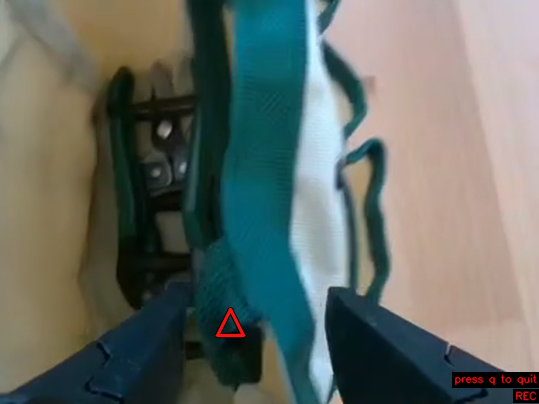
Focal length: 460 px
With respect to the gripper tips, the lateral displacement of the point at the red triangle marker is 0.6 centimetres left.
